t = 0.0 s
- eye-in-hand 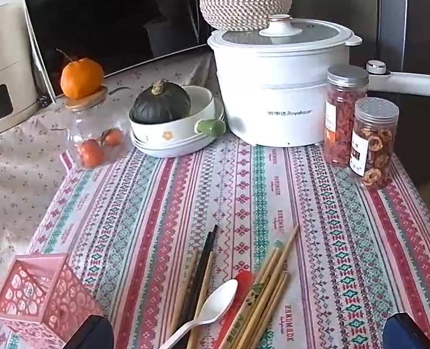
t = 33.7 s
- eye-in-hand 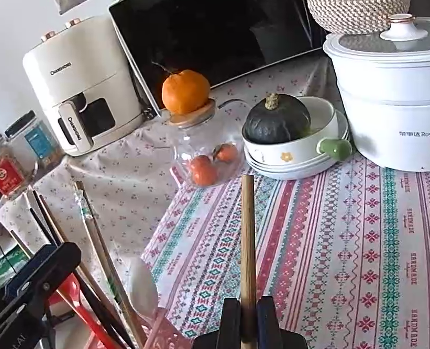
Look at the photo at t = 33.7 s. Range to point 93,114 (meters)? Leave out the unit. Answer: 0.670
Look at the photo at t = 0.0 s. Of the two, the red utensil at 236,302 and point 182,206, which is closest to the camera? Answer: red utensil at 236,302
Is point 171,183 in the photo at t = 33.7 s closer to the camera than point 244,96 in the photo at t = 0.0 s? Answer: no
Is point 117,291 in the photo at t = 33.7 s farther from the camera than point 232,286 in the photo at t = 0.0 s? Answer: no
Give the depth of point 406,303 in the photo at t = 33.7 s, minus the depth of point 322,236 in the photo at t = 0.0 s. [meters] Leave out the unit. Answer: -0.109
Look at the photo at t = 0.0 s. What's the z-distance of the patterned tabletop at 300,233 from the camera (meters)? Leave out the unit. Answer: 0.375
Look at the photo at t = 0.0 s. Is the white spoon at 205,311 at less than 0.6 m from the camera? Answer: yes
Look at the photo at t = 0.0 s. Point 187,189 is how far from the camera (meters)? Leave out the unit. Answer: 0.480
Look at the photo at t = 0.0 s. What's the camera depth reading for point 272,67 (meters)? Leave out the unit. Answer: 0.422
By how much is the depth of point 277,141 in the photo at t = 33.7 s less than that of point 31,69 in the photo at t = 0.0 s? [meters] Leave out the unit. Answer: 0.197
